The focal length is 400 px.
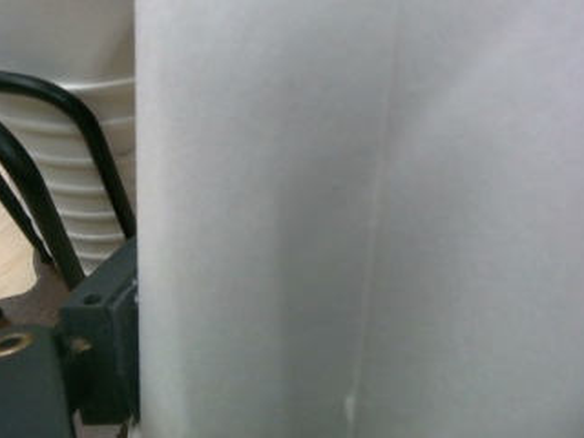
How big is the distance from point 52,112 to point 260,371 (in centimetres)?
11.3

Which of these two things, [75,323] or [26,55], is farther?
[26,55]

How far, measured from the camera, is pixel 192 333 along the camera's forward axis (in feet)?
0.201

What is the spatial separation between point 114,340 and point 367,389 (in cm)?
4.5

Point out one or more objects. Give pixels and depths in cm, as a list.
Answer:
- cup wall [402,219]: 5.5 cm

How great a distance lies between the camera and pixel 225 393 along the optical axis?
0.062 meters

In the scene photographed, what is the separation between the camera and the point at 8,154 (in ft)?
0.335

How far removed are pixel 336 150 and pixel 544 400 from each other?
0.049 meters

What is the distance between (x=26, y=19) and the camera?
111 millimetres

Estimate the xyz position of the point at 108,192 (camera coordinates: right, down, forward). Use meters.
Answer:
(-0.068, -0.010, 0.147)

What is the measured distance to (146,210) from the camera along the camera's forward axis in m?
0.060

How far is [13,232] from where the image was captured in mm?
235

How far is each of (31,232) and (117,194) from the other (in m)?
0.079

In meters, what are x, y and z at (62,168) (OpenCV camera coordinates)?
(-0.084, -0.018, 0.144)

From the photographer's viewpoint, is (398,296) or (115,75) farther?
(115,75)

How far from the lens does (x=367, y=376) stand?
0.060 meters

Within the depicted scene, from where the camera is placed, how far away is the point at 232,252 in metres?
0.057
